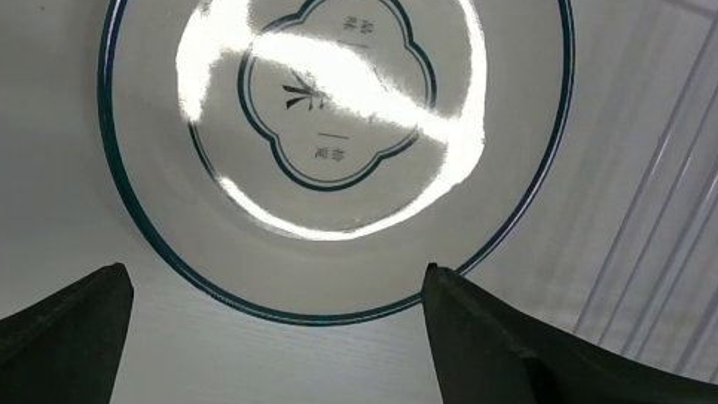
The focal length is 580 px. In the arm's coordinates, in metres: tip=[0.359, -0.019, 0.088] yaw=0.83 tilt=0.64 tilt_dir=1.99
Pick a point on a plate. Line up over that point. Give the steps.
Plate: at (335, 52)
Where the gripper would land: (222, 198)
Gap right in the image ≈ 0.044 m
Gap up in the image ≈ 0.053 m
Image right, in the arm's axes = (cos(yaw), sin(yaw)) = (cos(0.83), sin(0.83)) = (0.675, 0.738)
Image up, in the arm's axes = (-sin(yaw), cos(yaw)) = (-0.738, 0.675)
Move = gap right · image right + gap up · image up = 0.044 · (0.675, 0.738) + 0.053 · (-0.738, 0.675) = (-0.009, 0.068) m
New position = tip + move = (0.359, -0.019) + (-0.009, 0.068) = (0.350, 0.049) m
Length of the move = √((-0.009)² + 0.068²) = 0.069 m
Already lined up (within 0.02 m)? 0.069 ≥ 0.02, so no
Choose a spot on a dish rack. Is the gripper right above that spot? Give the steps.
Dish rack: at (678, 297)
Where the gripper would land: (222, 198)
Gap right in the image ≈ 0.243 m
Gap up in the image ≈ -0.077 m
Image right, in the arm's axes = (cos(yaw), sin(yaw)) = (cos(0.83), sin(0.83)) = (0.675, 0.738)
Image up, in the arm's axes = (-sin(yaw), cos(yaw)) = (-0.738, 0.675)
Move = gap right · image right + gap up · image up = 0.243 · (0.675, 0.738) + (-0.077) · (-0.738, 0.675) = (0.221, 0.127) m
New position = tip + move = (0.359, -0.019) + (0.221, 0.127) = (0.580, 0.108) m
Length of the move = √(0.221² + 0.127²) = 0.255 m
Lined up (within 0.02 m)? 0.255 ≥ 0.02, so no
